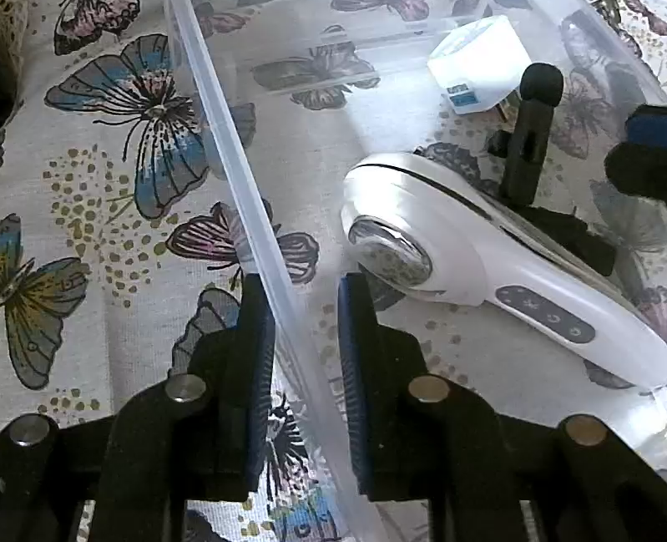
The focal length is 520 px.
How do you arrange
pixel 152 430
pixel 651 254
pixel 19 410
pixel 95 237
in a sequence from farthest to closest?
1. pixel 651 254
2. pixel 95 237
3. pixel 19 410
4. pixel 152 430

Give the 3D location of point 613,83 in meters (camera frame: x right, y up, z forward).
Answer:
(0.112, 0.067, 0.171)

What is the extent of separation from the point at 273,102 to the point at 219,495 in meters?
0.180

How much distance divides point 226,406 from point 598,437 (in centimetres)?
5.9

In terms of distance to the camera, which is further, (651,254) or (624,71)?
(651,254)

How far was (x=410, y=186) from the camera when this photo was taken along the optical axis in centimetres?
15.8

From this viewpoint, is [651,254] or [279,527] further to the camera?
[651,254]

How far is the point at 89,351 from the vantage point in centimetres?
16.5

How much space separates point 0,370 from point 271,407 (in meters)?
0.098

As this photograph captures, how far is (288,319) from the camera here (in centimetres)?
10.8

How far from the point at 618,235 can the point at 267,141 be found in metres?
0.166

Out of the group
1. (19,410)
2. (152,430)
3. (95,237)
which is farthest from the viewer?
(95,237)

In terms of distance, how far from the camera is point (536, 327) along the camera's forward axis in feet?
0.626

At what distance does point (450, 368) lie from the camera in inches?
7.15

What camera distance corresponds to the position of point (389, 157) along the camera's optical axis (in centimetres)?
16.5

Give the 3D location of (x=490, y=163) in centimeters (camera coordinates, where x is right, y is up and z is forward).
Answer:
(7.1, 4.6, 21.9)

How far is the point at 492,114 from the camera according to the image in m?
0.230

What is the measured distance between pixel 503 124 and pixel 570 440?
0.619 feet

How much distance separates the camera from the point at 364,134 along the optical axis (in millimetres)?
216

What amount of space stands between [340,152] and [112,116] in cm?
10.1

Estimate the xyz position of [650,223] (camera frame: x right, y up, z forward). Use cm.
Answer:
(15.6, 1.5, 21.9)

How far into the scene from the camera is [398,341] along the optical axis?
9.9 centimetres

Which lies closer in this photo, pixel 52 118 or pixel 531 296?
pixel 531 296
